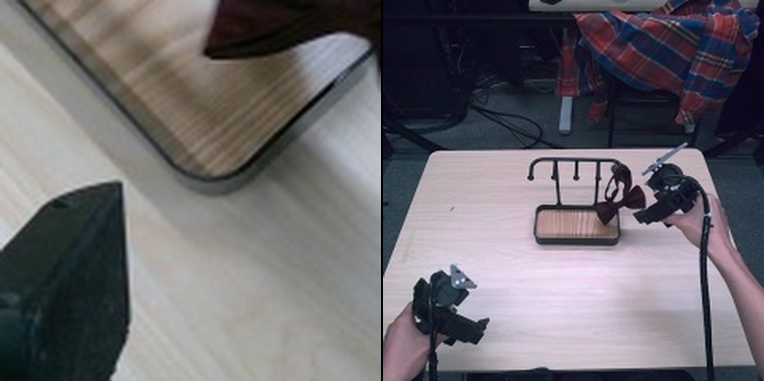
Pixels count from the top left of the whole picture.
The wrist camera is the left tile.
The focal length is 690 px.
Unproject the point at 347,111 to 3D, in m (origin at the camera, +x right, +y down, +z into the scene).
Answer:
(0.062, -0.031, 0.261)

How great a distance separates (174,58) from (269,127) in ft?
0.147

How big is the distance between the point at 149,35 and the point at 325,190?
8.9cm

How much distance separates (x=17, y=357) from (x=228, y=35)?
18.4cm

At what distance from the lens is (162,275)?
25.2 centimetres

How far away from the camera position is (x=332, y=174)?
256 mm

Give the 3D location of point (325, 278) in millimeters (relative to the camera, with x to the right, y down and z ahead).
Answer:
(50, 32, 247)

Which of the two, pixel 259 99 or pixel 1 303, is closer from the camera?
pixel 1 303

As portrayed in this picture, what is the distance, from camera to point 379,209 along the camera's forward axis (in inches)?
9.90

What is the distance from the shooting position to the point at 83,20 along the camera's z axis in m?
0.269

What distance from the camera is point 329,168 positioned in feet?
0.841

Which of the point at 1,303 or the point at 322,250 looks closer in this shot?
the point at 1,303

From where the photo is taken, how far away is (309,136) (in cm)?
25.9

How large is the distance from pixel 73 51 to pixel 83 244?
18.5 centimetres

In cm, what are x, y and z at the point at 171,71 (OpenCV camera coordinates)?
(-0.6, -4.5, 26.1)

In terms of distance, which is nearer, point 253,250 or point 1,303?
point 1,303

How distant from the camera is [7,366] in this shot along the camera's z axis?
70 mm

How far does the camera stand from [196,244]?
25.4 centimetres

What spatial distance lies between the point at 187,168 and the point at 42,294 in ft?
0.598

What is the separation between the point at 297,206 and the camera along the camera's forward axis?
25.4 cm
